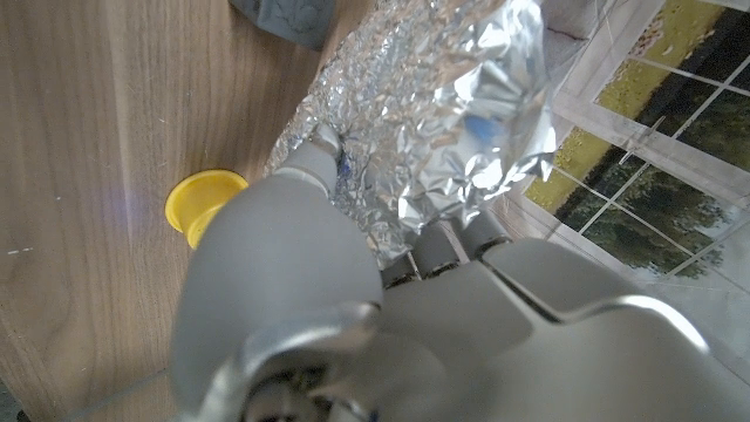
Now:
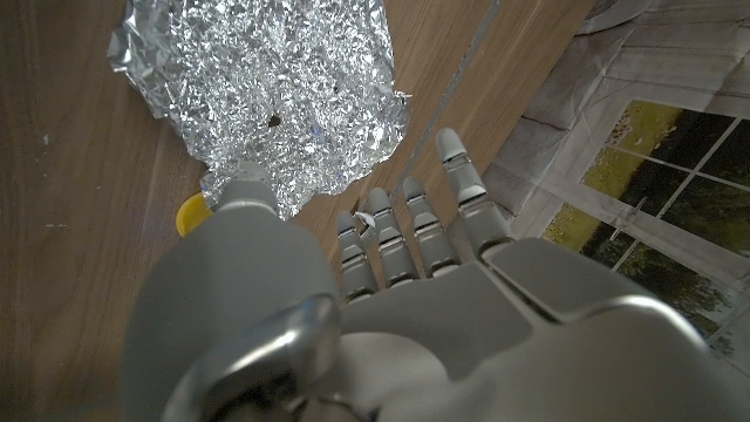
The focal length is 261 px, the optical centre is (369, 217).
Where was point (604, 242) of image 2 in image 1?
[612, 166]
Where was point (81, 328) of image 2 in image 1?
[92, 338]
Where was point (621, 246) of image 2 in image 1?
[630, 170]
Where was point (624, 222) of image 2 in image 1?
[636, 144]
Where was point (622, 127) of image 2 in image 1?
[652, 33]
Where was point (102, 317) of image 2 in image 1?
[111, 322]
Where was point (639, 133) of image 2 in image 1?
[670, 39]
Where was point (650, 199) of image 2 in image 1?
[669, 118]
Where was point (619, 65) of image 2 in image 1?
out of view
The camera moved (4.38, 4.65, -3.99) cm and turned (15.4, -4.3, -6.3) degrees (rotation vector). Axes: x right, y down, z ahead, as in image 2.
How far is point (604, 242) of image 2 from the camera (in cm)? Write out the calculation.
In image 1: (612, 166)
Lens distortion: small
Without the rotation = (612, 166) rotated by (-15.4, 4.3, 6.3) degrees = (651, 266)
Parallax in x = 651 - 604 = 47 px
Pixels from centre = 651 - 369 = 282 px
Depth = (focal length * move right - pixels from centre * move ahead) / parallax = (261 * 4.38 - 282 * (-3.99)) / 47 = (1143.18 - (-1125.18)) / 47 = 2268.36 / 47 = 48.3 cm
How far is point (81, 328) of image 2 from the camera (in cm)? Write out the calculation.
In image 1: (92, 338)
Lens distortion: small, but non-square pixels can throw off triangulation
Estimated depth: about 33.1 cm
